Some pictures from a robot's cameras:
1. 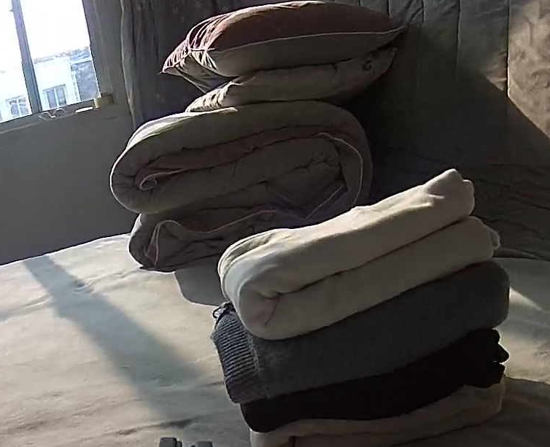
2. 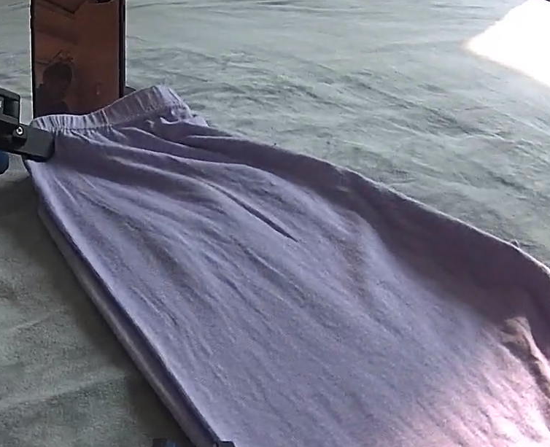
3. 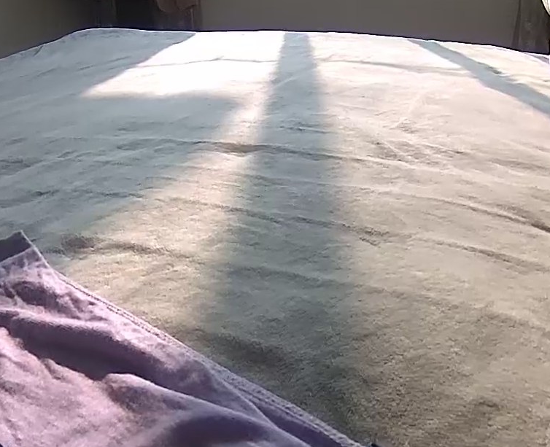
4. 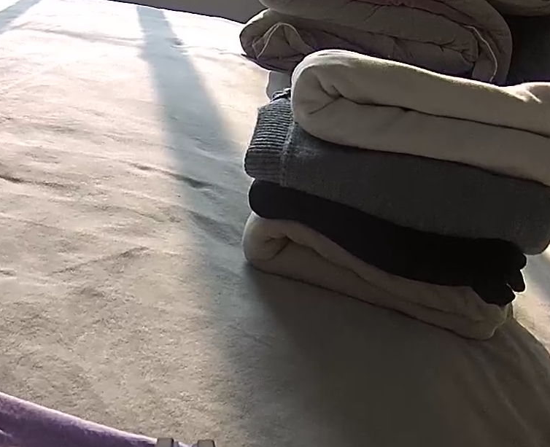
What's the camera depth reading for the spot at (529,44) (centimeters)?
101 cm
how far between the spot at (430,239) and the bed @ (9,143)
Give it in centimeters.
35 cm
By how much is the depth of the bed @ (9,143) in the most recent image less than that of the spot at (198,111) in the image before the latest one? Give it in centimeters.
12 cm
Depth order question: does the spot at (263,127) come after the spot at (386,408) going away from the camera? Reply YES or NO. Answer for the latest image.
YES
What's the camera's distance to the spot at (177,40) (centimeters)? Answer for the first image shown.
239 cm
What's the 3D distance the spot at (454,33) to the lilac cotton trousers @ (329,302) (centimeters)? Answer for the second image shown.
64 cm
